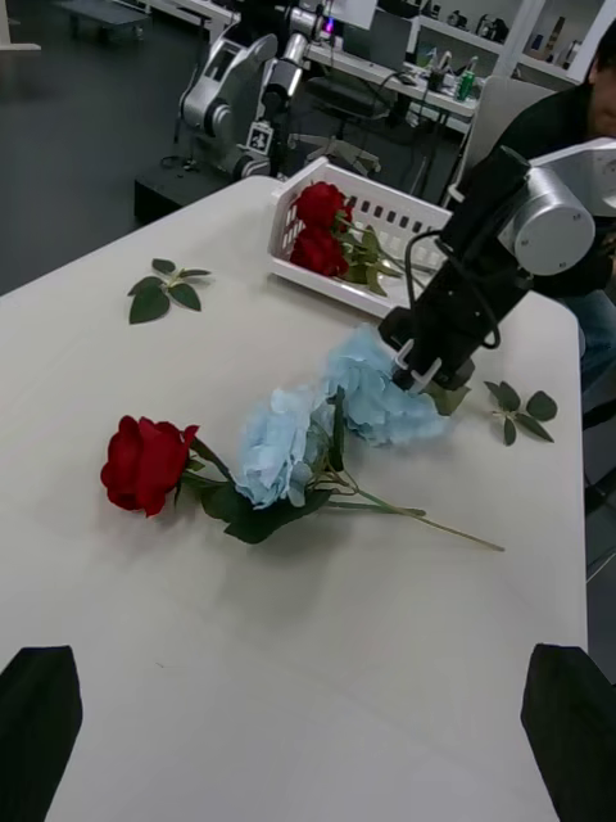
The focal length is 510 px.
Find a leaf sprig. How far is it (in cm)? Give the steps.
Pixel: (150, 298)
Endpoints: (132, 288), (201, 304)
Span in the image = sqrt((201 - 132)^2 + (304 - 288)^2) = 71 px
Real span: about 9.1 cm
Distance = focal length * real span / span in the image = 510 * 9.1 / 71 = 65.4 cm
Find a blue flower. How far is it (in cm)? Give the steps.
Pixel: (371, 398)
Endpoints: (336, 349), (412, 440)
Span in the image = sqrt((412 - 336)^2 + (440 - 349)^2) = 119 px
Real span: about 13.6 cm
Distance = focal length * real span / span in the image = 510 * 13.6 / 119 = 58.3 cm
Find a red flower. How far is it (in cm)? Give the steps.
Pixel: (141, 464)
Endpoints: (129, 508), (157, 424)
Span in the image = sqrt((157 - 129)^2 + (508 - 424)^2) = 89 px
Real span: about 7.6 cm
Distance = focal length * real span / span in the image = 510 * 7.6 / 89 = 43.6 cm
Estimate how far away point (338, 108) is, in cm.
313.7
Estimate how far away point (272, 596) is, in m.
0.417
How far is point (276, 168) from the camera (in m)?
2.306
